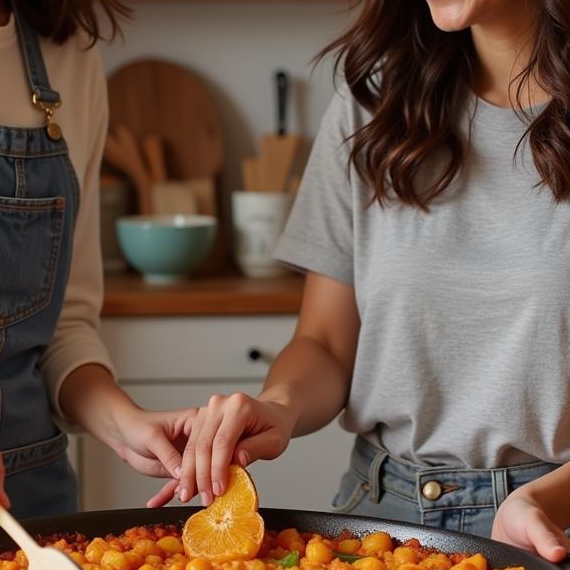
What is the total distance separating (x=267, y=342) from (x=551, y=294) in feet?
4.93

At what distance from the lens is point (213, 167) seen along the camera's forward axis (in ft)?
11.6

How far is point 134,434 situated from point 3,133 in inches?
15.8

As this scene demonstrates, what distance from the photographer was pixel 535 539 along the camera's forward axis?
1258 millimetres

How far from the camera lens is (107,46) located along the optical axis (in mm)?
3514

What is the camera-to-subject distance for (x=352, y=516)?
138cm

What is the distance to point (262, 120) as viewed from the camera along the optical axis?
3.58m

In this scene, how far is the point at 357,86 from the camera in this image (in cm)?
181

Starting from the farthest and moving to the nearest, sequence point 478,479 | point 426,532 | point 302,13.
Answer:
point 302,13
point 478,479
point 426,532

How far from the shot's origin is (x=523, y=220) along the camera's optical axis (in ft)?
5.34

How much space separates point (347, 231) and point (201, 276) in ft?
5.40

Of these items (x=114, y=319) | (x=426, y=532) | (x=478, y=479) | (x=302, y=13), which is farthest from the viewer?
(x=302, y=13)

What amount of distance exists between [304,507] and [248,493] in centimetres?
173

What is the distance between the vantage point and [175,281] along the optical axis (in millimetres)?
3210

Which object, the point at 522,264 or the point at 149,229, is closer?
the point at 522,264

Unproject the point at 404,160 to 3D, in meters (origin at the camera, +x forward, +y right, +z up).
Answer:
(1.69, 0.15, 0.16)

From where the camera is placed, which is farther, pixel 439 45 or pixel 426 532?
pixel 439 45

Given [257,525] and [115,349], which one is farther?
[115,349]

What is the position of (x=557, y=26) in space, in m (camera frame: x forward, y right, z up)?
(1.64, 0.33, 0.31)

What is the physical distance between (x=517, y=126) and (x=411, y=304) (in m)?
0.26

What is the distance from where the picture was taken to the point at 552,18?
5.37ft

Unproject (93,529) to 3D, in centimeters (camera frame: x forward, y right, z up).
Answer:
(137, -19, -25)

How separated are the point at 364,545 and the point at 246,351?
171 cm
